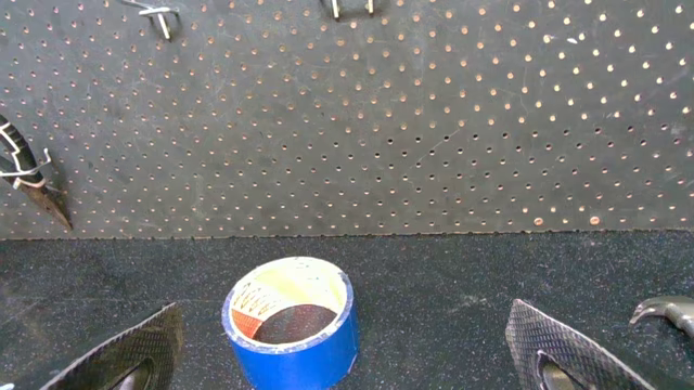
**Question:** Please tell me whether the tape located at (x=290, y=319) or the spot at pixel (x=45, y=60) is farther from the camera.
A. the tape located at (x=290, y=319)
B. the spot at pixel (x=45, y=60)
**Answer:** B

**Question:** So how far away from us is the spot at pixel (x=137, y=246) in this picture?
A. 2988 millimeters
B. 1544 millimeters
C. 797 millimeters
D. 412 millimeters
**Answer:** D

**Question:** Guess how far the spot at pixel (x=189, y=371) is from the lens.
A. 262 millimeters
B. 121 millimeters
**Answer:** A

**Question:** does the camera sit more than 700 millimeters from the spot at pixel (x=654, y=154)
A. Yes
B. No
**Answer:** B

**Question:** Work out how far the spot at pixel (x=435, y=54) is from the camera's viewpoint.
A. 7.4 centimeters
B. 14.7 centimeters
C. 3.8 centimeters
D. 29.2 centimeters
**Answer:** D

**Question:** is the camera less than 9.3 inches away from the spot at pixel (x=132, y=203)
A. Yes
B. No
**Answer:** B

